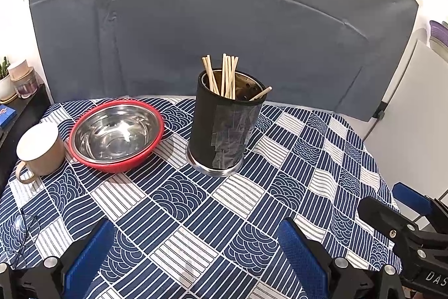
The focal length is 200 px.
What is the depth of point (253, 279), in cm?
25.9
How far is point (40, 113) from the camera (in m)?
0.423
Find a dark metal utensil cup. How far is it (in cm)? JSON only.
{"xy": [222, 122], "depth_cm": 28.2}
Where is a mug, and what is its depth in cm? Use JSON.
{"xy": [41, 150], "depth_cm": 28.2}
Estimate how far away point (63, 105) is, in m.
0.464
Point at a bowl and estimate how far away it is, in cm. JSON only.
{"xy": [117, 134], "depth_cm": 38.5}
